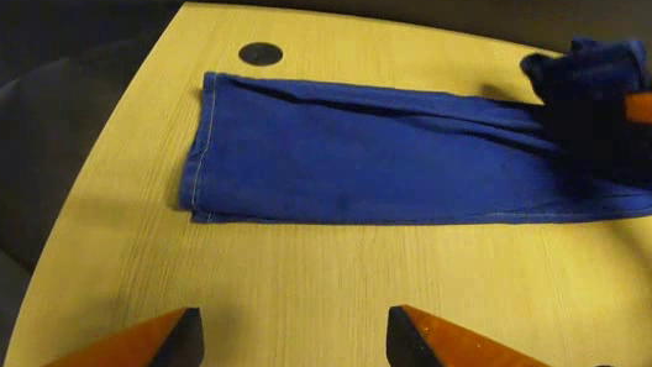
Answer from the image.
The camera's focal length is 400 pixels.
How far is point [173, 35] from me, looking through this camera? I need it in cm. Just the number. 46.4
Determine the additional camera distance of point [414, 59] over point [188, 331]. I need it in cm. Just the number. 35.6
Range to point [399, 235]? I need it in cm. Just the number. 31.4
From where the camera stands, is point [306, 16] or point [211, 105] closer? point [211, 105]
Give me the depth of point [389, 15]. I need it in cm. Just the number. 51.2
